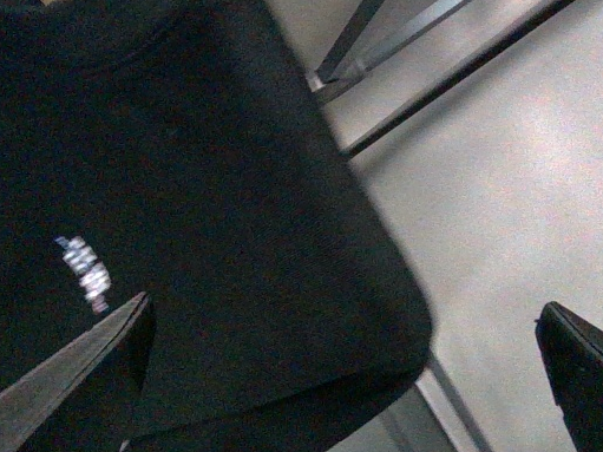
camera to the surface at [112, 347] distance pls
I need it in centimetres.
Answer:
Depth: 8 centimetres.
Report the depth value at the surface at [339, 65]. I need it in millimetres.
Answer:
The camera is 699 millimetres from the surface at [339, 65].
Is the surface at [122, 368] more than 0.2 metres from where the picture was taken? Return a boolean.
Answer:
false
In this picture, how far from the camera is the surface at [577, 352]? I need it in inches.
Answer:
Looks like 4 inches.
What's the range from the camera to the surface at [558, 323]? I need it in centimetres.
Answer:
Roughly 10 centimetres.
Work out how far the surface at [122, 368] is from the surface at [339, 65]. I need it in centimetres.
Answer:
~68 centimetres
